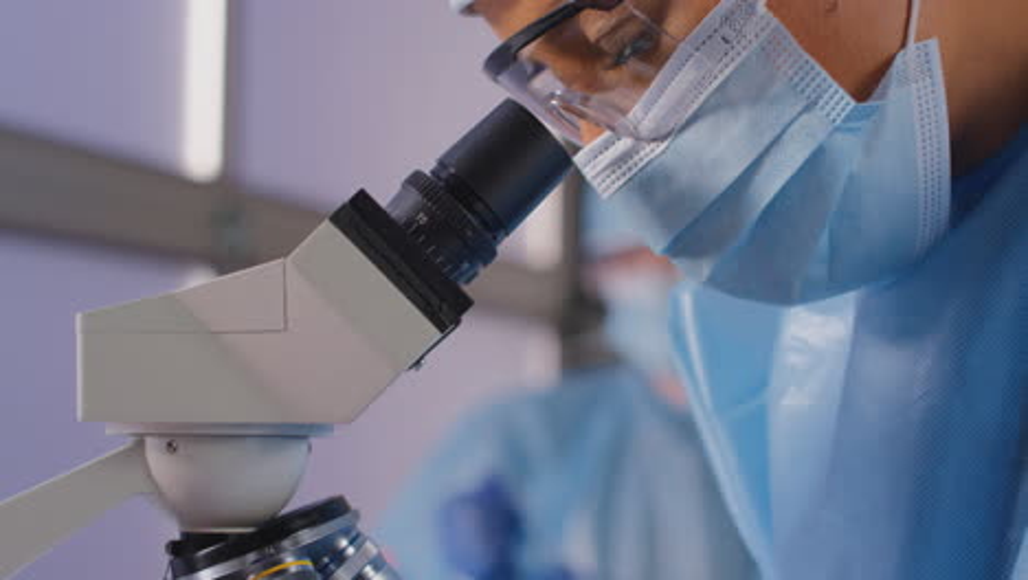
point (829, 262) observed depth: 66.1 cm
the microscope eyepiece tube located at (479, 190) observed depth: 57.2 cm
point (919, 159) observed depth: 63.5 cm
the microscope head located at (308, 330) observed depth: 54.5 cm
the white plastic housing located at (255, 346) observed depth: 54.5 cm
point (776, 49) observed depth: 61.6 cm
